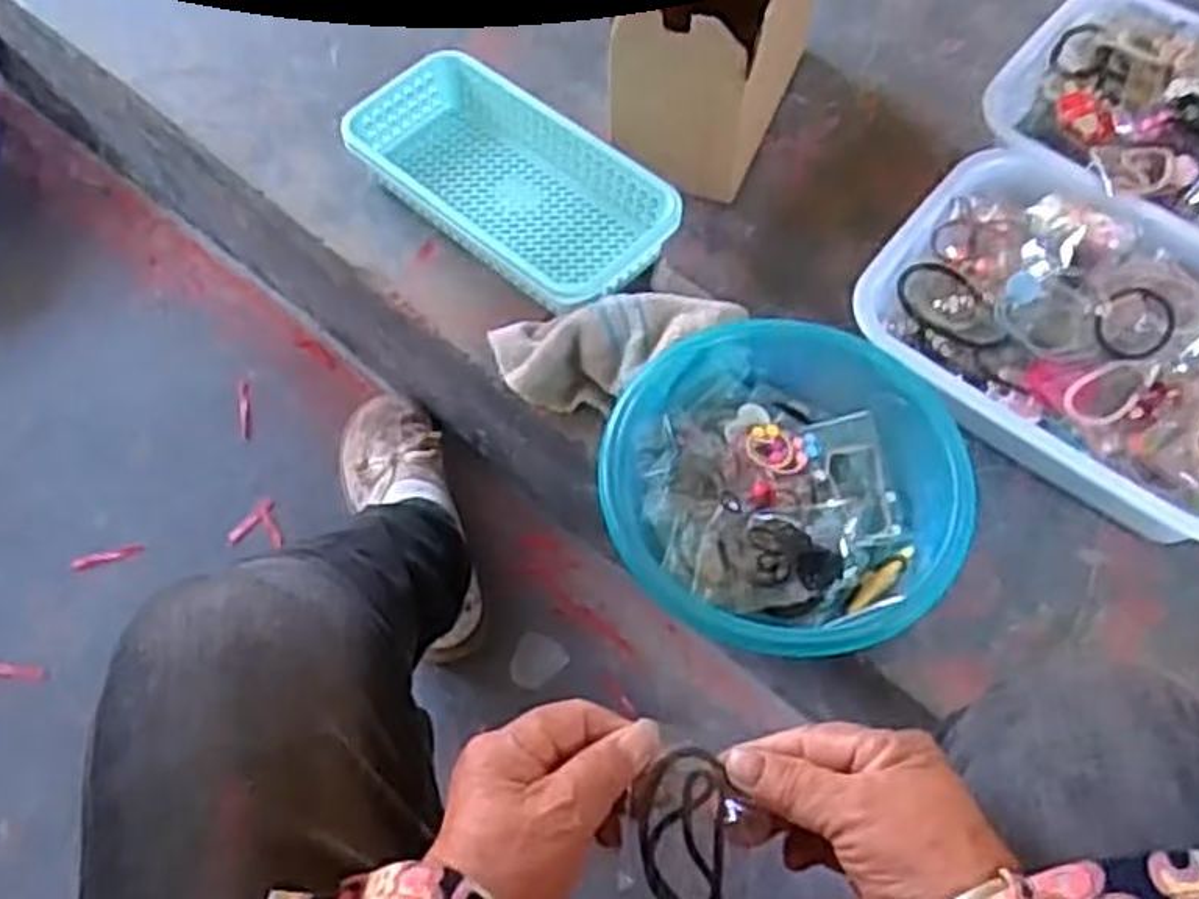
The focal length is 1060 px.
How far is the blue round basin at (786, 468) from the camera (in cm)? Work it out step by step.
Opposite edges: (596, 487), (976, 487)
True size ≈ 24.8 cm
Apparent size = 976 − 596 = 380 px
Depth = focal length × true size / apparent size = 1060 × 24.8 / 380 = 69.2 cm
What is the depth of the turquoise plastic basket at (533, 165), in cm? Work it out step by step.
Opposite edges: (372, 92), (645, 272)
True size ≈ 26.1 cm
Apparent size = √((645 − 372)² + (272 − 92)²) = 327 px
Depth = focal length × true size / apparent size = 1060 × 26.1 / 327 = 84.6 cm
